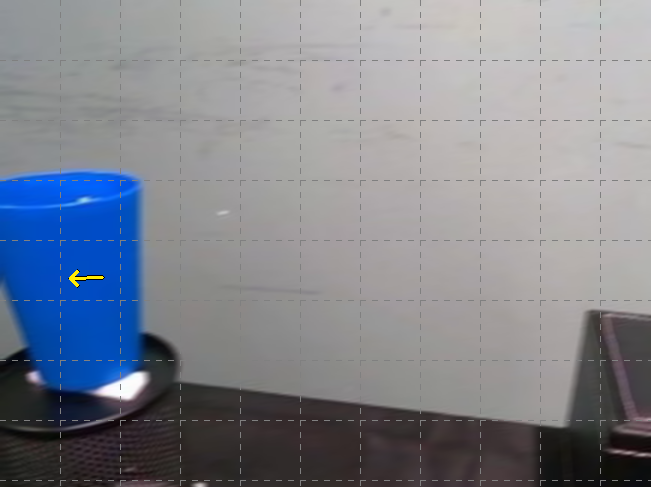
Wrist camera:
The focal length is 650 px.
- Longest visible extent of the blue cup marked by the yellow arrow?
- roughly 0.093 meters
